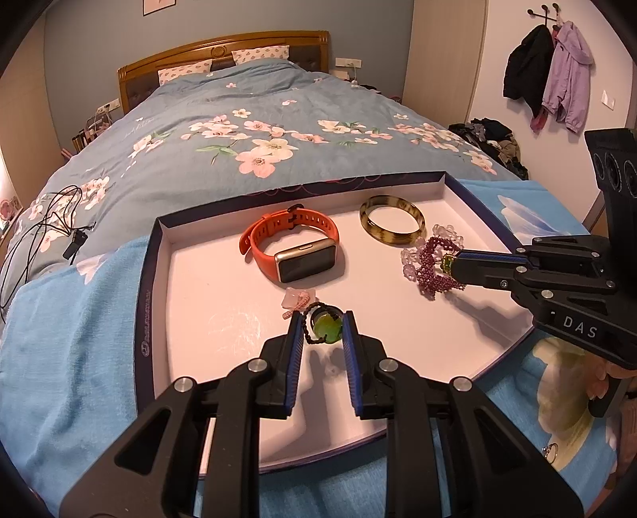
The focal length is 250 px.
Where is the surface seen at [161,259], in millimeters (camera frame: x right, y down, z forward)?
(-126, 2, 163)

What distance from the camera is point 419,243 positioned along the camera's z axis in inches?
7.69

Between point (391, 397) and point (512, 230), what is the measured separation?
27.5 cm

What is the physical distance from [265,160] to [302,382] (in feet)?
1.252

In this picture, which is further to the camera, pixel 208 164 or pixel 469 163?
pixel 469 163

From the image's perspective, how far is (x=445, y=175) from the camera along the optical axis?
24.5 centimetres

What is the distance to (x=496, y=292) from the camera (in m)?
0.171

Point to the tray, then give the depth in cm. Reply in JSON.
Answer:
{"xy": [159, 279], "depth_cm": 15.2}

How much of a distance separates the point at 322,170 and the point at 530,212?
355 mm

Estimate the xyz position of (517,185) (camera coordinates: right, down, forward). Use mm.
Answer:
(352, -129, 322)

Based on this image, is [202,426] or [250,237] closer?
[202,426]

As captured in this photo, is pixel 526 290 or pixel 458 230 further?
pixel 458 230

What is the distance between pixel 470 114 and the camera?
4.627ft

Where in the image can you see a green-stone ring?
[327,326]

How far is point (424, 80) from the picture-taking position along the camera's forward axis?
66.85 inches

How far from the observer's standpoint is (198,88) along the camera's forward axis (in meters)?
1.113

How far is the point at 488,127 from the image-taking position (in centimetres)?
115.8

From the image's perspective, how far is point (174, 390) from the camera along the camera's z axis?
0.061 m

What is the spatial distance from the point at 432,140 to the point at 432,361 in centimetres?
72.9
